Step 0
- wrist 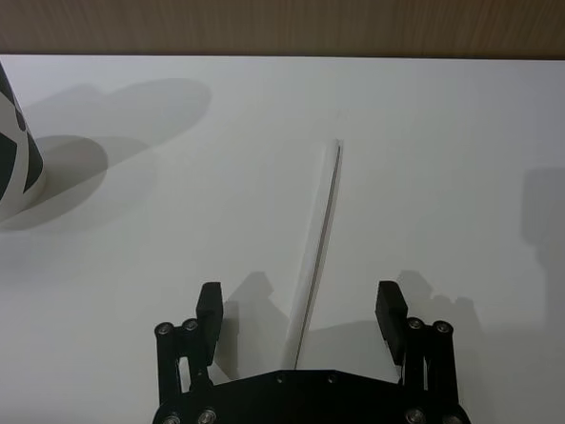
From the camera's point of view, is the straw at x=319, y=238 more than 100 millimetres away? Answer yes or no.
Yes.
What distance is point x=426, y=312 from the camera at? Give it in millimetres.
184
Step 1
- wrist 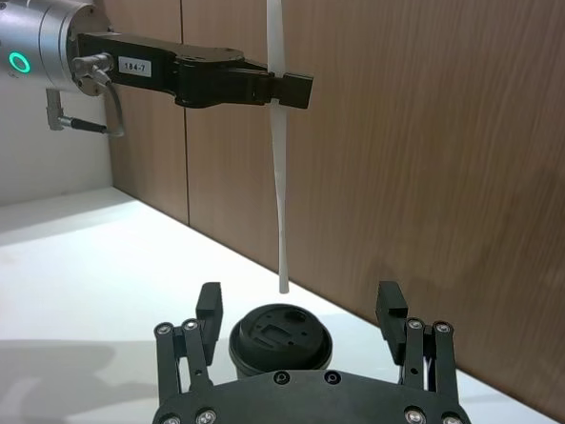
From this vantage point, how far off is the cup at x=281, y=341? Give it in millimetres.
313
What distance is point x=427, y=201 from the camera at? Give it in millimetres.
419
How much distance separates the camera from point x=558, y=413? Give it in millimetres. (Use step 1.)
376
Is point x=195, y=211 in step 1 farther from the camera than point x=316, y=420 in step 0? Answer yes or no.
Yes.
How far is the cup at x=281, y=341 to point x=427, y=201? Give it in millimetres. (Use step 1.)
227
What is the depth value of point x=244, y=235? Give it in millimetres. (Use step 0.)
218
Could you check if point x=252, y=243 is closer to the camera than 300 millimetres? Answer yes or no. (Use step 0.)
Yes.
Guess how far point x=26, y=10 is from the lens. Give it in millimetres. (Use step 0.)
351
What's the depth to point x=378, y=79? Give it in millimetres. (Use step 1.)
422
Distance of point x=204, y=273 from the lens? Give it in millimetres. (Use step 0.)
201
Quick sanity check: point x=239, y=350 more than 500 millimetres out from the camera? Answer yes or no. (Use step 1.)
No.
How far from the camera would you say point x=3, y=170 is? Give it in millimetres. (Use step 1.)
840
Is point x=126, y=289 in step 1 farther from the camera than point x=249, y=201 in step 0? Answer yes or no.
Yes.
